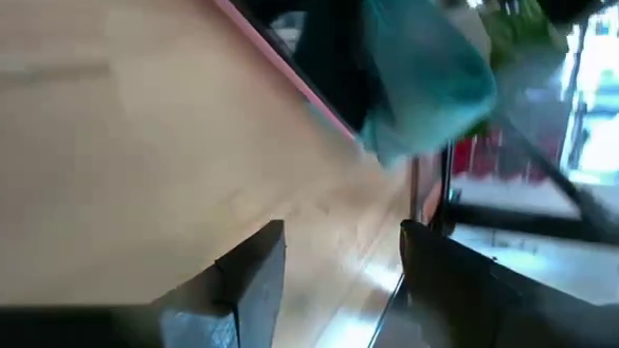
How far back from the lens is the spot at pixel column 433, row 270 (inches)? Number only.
3.2
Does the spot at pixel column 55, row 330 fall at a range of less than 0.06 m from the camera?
yep
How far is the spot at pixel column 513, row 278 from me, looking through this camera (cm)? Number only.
6.7
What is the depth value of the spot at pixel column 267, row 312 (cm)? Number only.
8.0
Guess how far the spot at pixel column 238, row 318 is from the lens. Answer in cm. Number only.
6.0
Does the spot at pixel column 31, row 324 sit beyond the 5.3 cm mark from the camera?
nope
